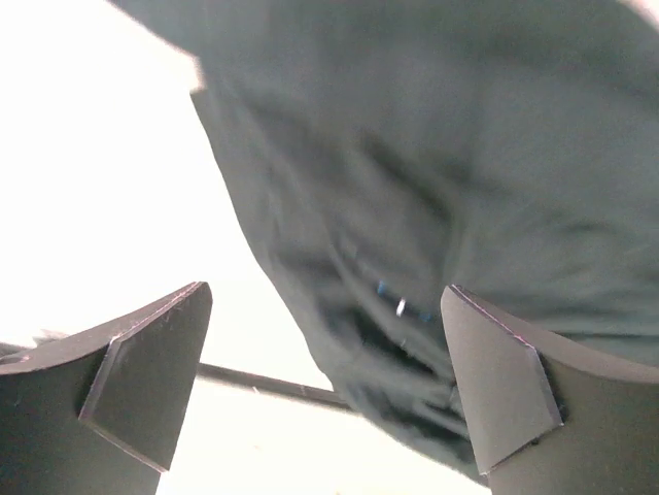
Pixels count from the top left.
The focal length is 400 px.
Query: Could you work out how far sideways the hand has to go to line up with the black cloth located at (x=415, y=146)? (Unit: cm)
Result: 5.2 to the right
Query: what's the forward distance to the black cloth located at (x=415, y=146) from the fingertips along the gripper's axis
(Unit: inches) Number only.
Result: 4.6
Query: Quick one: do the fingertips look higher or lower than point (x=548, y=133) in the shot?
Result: lower
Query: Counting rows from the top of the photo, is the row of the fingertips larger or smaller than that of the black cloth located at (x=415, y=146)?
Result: larger
